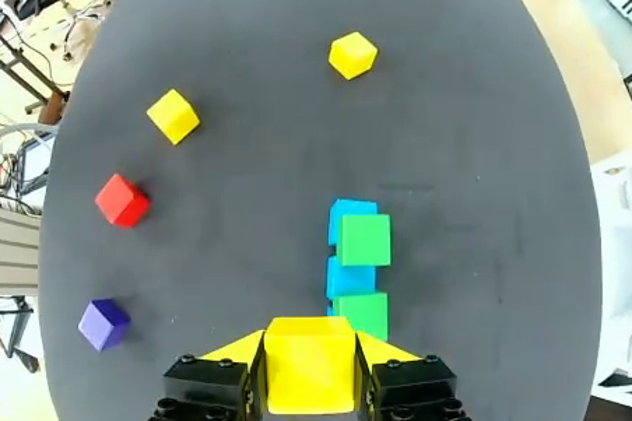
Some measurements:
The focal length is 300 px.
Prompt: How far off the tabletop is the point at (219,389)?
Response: 15.8 cm.

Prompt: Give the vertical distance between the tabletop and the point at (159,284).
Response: 0.0 cm.

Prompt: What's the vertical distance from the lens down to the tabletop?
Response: 22.8 cm.

